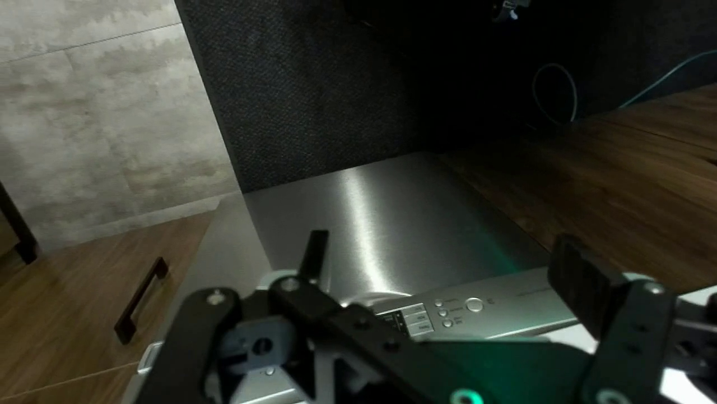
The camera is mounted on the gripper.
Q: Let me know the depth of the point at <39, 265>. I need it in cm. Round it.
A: around 103cm
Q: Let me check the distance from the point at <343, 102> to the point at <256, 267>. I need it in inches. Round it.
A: around 24in
